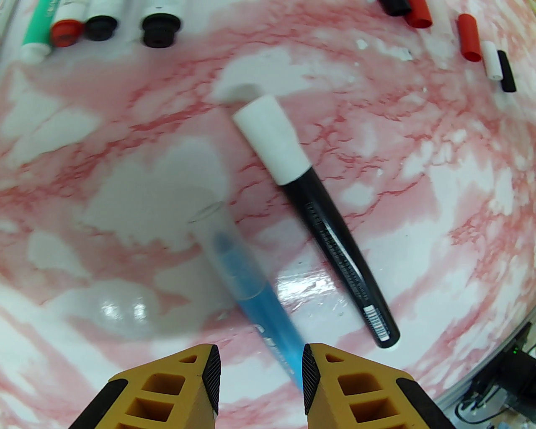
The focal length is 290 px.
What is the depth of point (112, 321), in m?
0.104
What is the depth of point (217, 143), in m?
0.104
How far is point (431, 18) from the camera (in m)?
0.104
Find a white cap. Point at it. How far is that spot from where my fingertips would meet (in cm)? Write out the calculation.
Where the fingertips would meet: pixel (245, 346), depth ≈ 9.2 cm
White cap: pixel (263, 122), depth ≈ 9.4 cm
Forward = object depth - fingertip depth = 9.4 - 9.2 = 0.2 cm
Right of the fingertips ≈ 0.6 cm
Down from the fingertips ≈ -7.8 cm
Straight-line distance = √(forward² + right² + down²) = √(0.2² + 0.6² + (-7.8)²) = 7.8 cm
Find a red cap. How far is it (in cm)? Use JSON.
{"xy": [65, 32], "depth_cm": 6.8}
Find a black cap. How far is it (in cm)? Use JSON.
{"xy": [161, 27], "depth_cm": 7.8}
